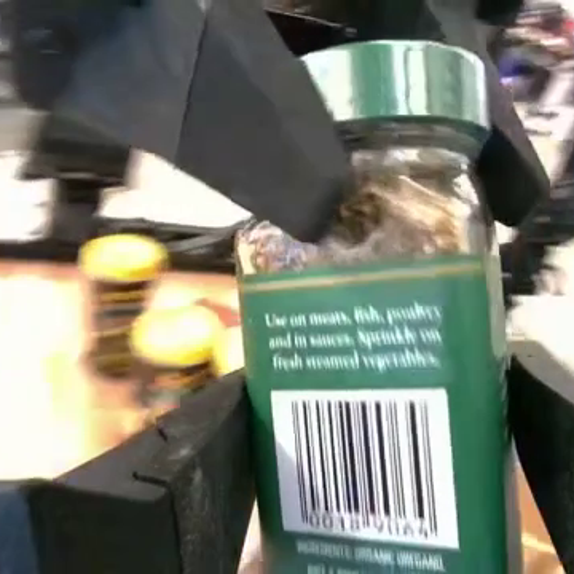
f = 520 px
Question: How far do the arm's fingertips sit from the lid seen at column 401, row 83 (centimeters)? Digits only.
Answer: 5.9

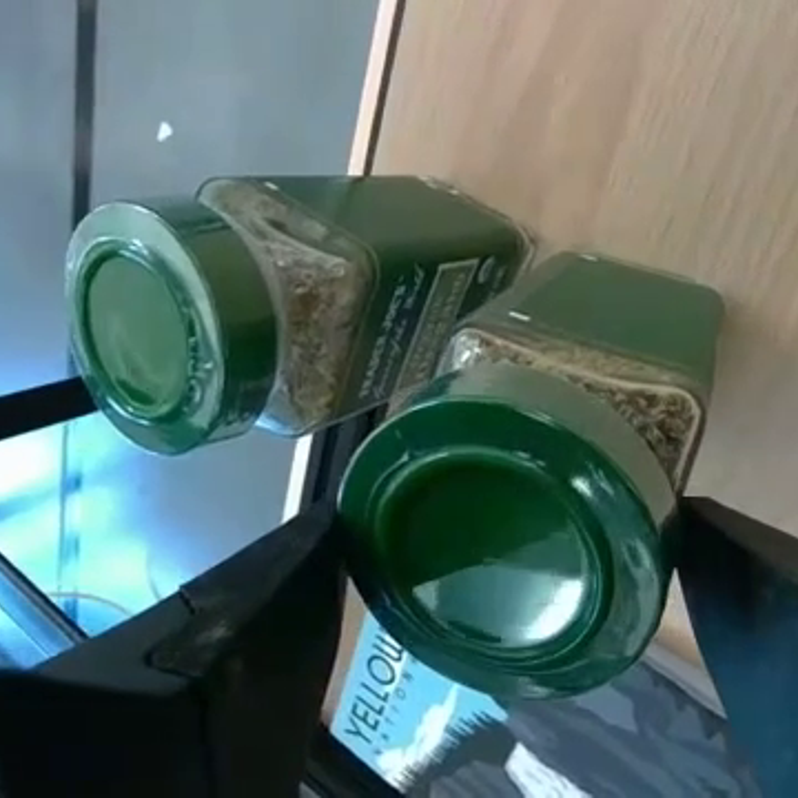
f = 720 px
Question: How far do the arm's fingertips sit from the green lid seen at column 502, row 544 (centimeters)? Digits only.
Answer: 1.9

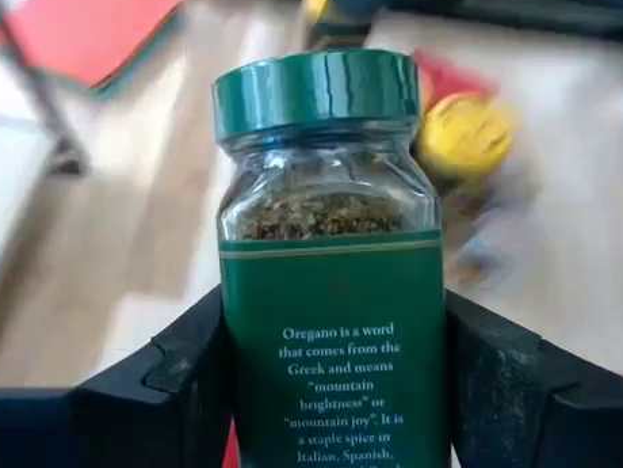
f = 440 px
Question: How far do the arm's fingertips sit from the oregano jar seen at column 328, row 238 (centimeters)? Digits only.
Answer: 3.6

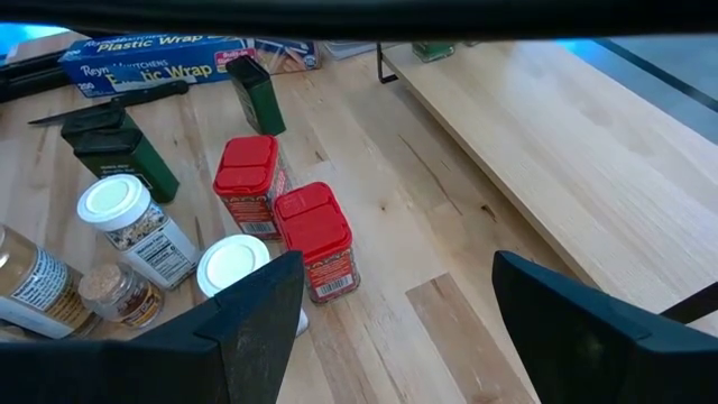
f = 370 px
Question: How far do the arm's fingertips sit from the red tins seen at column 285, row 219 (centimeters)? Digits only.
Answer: 17.6

